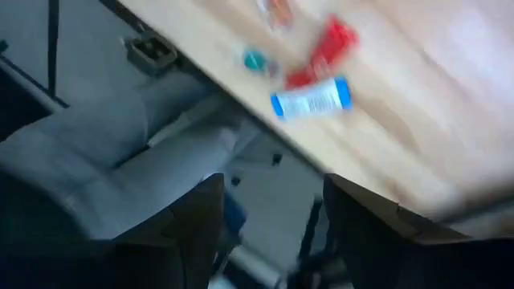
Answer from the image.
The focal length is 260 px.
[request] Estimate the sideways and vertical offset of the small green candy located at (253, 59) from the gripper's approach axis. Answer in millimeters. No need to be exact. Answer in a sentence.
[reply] Aligning the claw with the small green candy located at (253, 59) in the end effector's frame takes 14 mm left and 38 mm up.
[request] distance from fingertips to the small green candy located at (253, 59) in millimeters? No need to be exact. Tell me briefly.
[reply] Around 245 mm to the small green candy located at (253, 59).
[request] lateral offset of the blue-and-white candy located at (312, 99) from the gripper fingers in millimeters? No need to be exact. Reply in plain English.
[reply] 58 mm right to line up with the blue-and-white candy located at (312, 99).
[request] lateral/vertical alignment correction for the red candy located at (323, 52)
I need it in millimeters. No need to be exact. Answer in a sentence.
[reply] It needs 63 mm right and 48 mm up.
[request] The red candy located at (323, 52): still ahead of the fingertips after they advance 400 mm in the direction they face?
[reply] no
